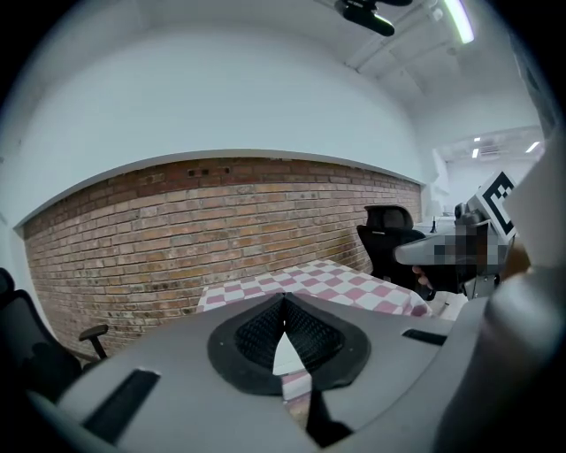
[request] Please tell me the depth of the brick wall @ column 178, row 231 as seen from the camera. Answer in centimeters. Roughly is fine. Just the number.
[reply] 59
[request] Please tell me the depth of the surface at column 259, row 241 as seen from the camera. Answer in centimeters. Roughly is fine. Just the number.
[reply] 75
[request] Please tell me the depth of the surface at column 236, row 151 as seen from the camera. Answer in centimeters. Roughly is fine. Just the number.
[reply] 58
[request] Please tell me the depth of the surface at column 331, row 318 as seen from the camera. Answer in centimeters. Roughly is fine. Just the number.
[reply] 7
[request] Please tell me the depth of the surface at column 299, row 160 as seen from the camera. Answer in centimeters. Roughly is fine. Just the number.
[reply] 82
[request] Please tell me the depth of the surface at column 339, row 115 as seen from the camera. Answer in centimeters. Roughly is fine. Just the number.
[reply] 78
